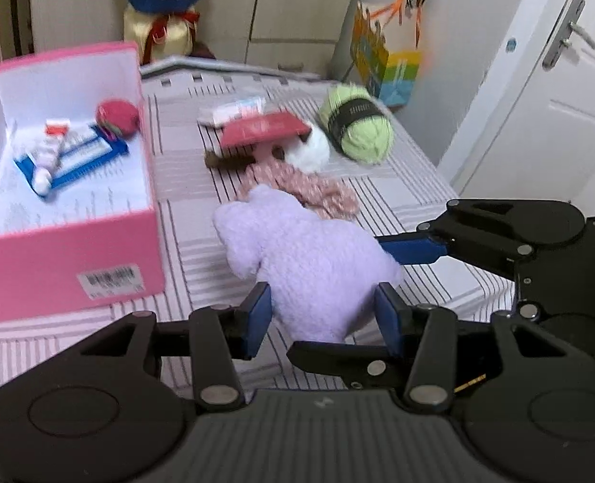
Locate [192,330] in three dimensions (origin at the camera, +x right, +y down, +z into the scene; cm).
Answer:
(-2.9, 2.5, 9.5)

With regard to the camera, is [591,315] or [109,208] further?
[109,208]

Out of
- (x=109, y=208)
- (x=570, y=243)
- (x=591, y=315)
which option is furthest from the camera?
(x=109, y=208)

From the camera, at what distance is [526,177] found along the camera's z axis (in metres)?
1.008

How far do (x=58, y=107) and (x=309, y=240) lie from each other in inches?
16.12

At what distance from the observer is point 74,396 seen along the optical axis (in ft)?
0.178

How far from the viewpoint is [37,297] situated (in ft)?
0.741

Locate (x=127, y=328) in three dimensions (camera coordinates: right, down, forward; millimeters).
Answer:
(-48, 25, 91)

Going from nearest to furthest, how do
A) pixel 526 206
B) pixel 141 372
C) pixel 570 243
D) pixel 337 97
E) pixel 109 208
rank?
pixel 141 372 → pixel 570 243 → pixel 526 206 → pixel 109 208 → pixel 337 97

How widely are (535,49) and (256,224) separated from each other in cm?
82.9

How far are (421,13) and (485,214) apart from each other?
2.840 ft

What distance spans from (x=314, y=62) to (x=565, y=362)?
1.338 meters

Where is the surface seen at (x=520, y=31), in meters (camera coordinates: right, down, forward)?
(0.484, -0.450, 0.565)

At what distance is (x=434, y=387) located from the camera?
6.2cm

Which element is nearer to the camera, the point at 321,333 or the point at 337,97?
the point at 321,333

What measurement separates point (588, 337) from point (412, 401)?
0.092 meters

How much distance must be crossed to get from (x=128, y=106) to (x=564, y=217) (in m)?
0.441

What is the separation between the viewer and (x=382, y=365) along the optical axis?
0.126 m

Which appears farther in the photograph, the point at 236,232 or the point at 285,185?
the point at 285,185

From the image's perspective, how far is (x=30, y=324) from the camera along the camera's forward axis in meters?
0.241

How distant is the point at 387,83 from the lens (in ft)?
2.759

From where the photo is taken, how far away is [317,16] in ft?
3.440

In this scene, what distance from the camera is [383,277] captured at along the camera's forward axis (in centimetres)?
17.2
